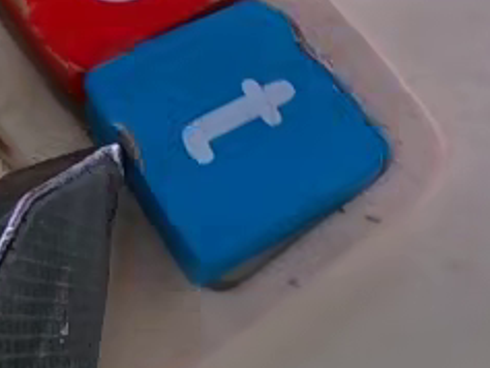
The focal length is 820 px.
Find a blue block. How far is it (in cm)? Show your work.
Position in the image: (247, 141)
Edge pixels: (165, 33), (302, 229)
Apparent span = sqrt((302 - 165)**2 + (229 - 33)**2) = 239 px
Actual span ~ 3.2 cm
Distance from the camera = focal length * actual span / apparent span = 820 * 3.2 / 239 = 11.0 cm
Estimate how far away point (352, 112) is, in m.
0.11
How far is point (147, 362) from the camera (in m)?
0.10
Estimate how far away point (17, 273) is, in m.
0.07
